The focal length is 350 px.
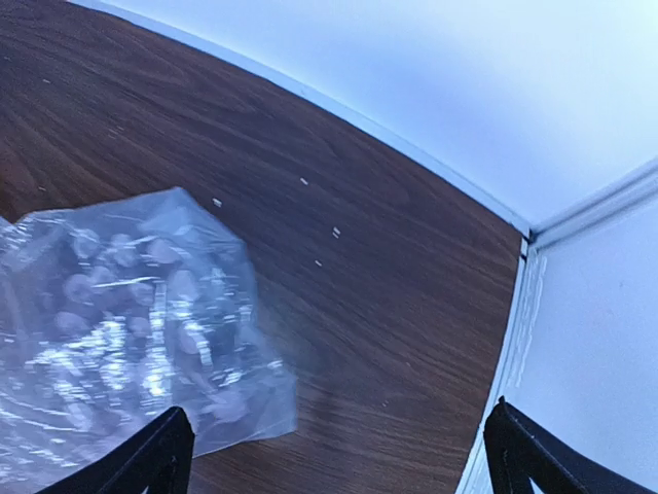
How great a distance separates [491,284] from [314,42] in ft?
1.08

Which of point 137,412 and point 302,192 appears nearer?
point 137,412

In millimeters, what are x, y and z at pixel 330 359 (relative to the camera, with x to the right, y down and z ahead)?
(-3, 97, 284)

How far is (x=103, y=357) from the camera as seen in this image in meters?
0.22

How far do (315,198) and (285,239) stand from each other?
52 mm

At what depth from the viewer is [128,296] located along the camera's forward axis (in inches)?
9.66

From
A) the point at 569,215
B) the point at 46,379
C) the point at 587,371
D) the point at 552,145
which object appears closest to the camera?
the point at 46,379

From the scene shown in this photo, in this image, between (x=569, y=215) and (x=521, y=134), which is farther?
(x=569, y=215)

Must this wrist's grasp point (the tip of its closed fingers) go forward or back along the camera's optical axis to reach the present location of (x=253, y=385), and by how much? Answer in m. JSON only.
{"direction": "forward", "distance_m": 0.165}

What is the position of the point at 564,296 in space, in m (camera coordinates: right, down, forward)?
(0.273, 0.061, 0.348)

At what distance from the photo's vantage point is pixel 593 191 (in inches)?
13.24

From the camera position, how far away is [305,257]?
30.9 cm

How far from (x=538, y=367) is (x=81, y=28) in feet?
2.33

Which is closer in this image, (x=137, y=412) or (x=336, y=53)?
(x=137, y=412)

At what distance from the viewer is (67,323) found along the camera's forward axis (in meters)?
0.22

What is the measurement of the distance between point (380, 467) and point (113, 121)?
1.376 feet

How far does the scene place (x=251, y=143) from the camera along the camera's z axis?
0.33 metres

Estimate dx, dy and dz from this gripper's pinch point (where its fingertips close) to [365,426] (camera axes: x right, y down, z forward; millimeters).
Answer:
(25, 102, 180)

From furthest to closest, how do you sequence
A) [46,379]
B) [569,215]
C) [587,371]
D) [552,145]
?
[569,215]
[552,145]
[587,371]
[46,379]

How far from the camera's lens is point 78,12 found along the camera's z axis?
325 millimetres

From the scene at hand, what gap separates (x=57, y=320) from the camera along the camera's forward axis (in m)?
0.22

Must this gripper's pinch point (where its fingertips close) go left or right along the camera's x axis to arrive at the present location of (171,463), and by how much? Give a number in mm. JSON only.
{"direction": "left", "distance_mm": 47}

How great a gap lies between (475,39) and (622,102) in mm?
159

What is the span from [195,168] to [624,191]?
0.46 metres

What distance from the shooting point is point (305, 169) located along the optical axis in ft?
1.11

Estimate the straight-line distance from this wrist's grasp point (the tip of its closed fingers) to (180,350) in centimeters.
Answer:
19.8

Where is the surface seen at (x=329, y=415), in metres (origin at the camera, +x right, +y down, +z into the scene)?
(-0.004, 0.141, 0.267)
